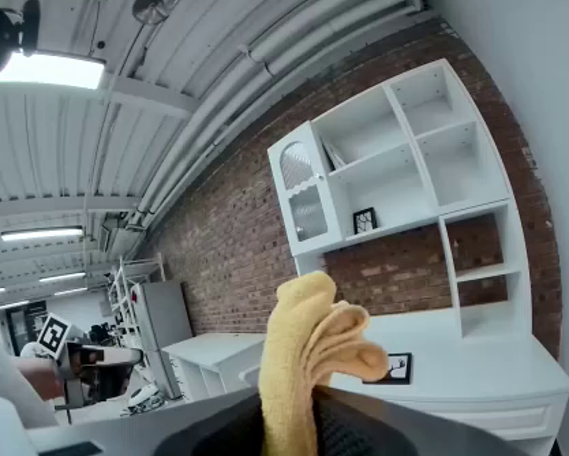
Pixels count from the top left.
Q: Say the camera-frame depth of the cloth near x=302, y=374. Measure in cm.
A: 8.1cm
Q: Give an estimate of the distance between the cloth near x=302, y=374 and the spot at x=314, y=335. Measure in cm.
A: 2.2cm
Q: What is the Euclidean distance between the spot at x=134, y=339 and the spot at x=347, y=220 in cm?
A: 320.0cm
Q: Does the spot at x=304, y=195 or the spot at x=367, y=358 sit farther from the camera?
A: the spot at x=304, y=195
